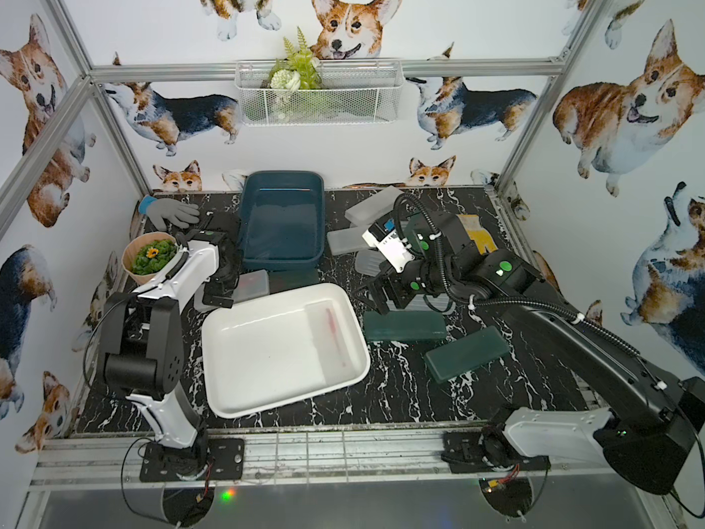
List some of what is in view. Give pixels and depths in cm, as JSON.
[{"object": "grey work glove", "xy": [162, 211], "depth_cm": 118.5}]
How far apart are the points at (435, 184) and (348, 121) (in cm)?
49.9
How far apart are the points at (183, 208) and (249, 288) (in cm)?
39.0
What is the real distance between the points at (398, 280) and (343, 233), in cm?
46.3
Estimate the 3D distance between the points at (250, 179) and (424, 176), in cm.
57.8
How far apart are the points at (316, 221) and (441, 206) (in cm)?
40.8
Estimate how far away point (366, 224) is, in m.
1.108
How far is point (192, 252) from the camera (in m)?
0.631
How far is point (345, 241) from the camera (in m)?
1.076
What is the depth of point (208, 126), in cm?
110.2
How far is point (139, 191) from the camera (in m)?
1.229
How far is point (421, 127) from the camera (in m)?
1.121
